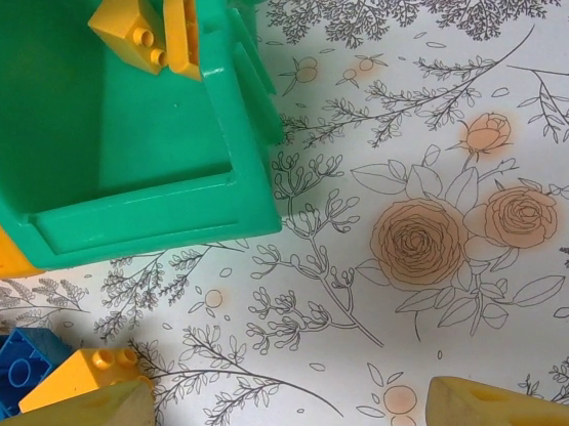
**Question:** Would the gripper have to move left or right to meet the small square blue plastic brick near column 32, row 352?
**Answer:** Hmm, left.

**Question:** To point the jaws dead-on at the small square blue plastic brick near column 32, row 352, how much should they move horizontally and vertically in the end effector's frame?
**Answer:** Go 128 millimeters left and 62 millimeters down.

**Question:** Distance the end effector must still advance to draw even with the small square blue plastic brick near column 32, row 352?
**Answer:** Around 90 millimeters forward.

